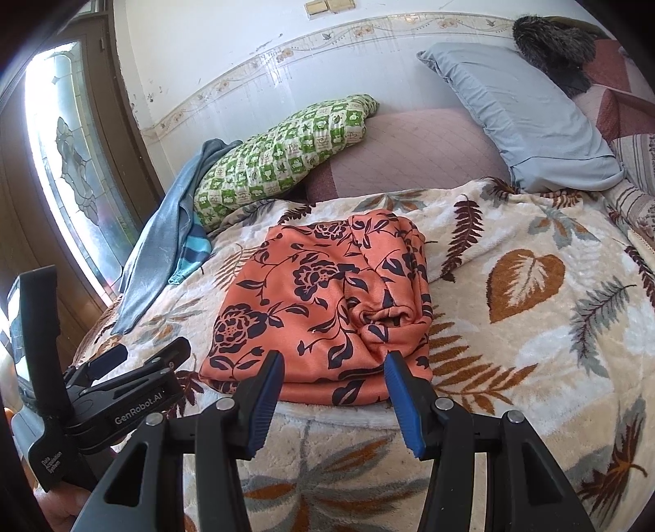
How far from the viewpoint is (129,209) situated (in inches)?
33.14

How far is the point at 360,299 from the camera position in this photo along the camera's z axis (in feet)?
0.743

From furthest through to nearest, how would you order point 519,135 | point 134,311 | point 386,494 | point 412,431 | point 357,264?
point 134,311 > point 519,135 > point 357,264 > point 386,494 > point 412,431

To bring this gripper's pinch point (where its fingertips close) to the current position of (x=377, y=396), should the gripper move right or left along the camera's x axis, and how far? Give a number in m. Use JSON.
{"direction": "right", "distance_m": 0.034}

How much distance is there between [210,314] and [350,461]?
30.4cm

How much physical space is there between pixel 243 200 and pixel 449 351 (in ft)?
1.864

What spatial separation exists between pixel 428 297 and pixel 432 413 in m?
0.161

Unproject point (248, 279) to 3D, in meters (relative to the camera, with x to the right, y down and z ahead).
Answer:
(-0.101, -0.010, 0.293)

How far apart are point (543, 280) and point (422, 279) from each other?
0.614ft

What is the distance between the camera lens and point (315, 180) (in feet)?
2.012

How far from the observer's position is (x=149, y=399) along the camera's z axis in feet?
0.344

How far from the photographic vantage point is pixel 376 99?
2.204ft

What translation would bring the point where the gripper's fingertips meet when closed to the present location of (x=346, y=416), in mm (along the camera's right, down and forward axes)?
(10, 66, 53)

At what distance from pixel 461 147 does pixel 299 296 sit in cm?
51.9

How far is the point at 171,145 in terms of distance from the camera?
922 millimetres

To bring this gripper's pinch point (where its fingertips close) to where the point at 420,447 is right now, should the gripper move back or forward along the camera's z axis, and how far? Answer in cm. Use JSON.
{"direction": "back", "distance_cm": 6.7}

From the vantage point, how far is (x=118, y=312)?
463mm

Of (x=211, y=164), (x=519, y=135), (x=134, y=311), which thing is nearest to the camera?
(x=519, y=135)

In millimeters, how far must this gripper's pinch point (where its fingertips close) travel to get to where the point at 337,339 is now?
74

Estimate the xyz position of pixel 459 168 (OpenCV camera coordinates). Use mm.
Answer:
(301, -282, 490)

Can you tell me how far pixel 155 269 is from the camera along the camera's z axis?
0.525 m

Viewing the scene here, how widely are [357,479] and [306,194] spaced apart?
2.185 feet

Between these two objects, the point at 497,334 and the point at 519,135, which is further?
the point at 519,135

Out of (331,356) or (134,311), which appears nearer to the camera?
(331,356)

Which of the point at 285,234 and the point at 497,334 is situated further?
the point at 285,234

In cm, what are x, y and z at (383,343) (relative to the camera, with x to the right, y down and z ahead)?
(3.9, 4.2, 18.8)

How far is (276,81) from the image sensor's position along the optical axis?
2.234 ft
